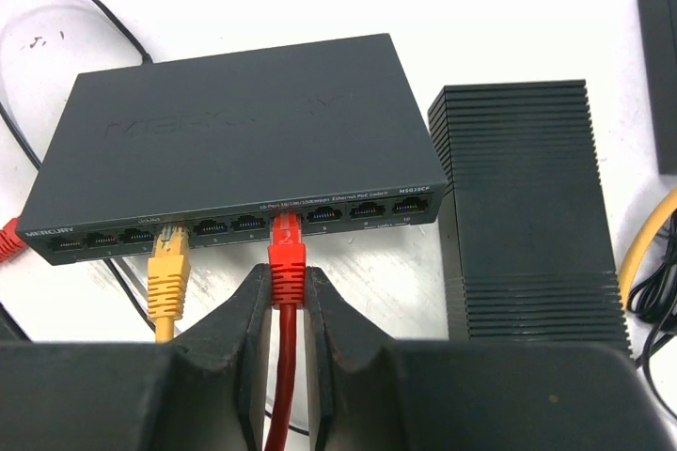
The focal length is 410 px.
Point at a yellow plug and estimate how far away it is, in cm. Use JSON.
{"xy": [167, 265], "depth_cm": 14.2}
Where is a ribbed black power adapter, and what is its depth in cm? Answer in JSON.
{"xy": [524, 229], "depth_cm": 17.3}
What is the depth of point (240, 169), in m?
0.154
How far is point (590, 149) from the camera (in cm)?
17.9
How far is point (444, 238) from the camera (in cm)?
19.1
